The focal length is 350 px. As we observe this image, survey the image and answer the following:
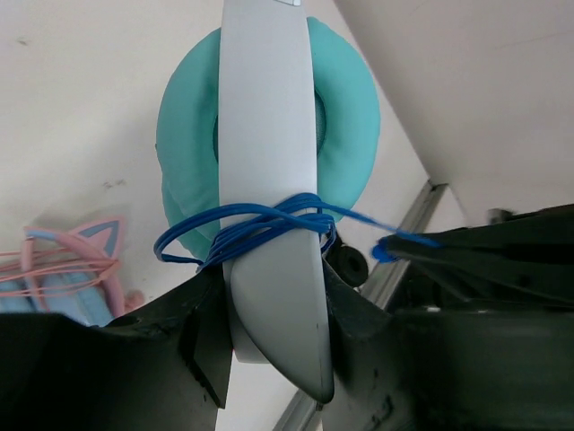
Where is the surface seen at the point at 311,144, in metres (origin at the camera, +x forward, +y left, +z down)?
(0.102, -0.007, -0.022)

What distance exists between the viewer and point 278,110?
0.103m

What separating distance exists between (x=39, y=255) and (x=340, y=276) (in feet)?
1.281

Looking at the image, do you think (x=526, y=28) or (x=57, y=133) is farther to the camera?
(x=526, y=28)

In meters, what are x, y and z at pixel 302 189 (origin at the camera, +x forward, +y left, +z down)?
(0.102, -0.004, -0.009)

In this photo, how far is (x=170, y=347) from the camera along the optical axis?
0.208ft

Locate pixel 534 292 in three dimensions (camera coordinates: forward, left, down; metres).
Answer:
(0.193, -0.137, 0.041)

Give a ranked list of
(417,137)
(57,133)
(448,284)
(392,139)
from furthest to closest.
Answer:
(417,137), (392,139), (57,133), (448,284)

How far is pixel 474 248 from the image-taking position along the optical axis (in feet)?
0.699

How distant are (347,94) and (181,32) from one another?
1.451 ft

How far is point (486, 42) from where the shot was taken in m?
0.622

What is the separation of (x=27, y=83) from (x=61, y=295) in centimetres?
22.9

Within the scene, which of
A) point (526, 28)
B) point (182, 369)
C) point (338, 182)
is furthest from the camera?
point (526, 28)

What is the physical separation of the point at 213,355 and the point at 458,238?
0.179 meters

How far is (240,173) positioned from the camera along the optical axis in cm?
10.1

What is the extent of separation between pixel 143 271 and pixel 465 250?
343 mm

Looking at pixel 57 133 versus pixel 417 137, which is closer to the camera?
pixel 57 133

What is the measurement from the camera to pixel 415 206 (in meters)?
0.775

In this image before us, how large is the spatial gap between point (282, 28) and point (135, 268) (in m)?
0.362

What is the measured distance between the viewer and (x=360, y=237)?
649 mm

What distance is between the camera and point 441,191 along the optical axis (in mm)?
844

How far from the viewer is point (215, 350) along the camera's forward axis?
94 millimetres

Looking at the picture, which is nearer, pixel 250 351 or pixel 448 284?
pixel 250 351
